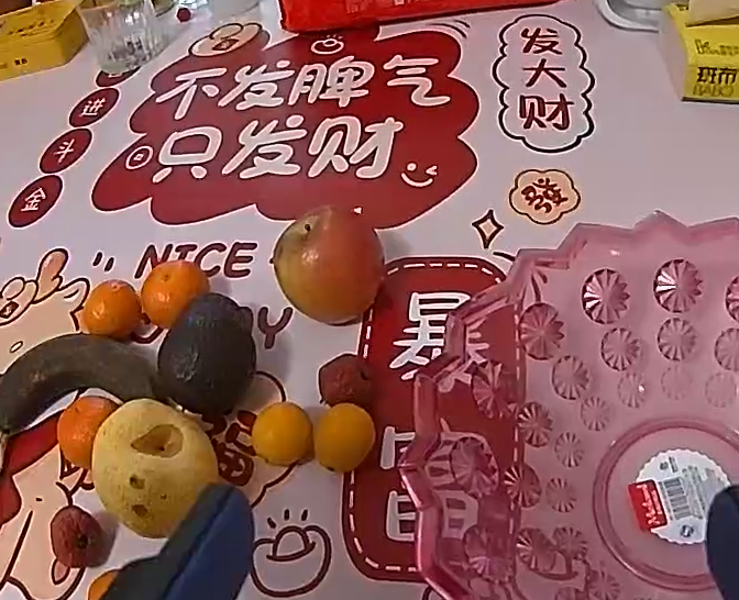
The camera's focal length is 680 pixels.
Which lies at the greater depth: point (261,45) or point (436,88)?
point (261,45)
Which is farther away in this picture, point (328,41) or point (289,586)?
point (328,41)
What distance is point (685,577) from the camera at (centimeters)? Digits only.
28.2
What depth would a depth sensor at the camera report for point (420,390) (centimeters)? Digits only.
30.0
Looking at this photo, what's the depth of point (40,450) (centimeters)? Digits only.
39.3
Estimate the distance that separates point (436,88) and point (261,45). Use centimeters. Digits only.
21.0
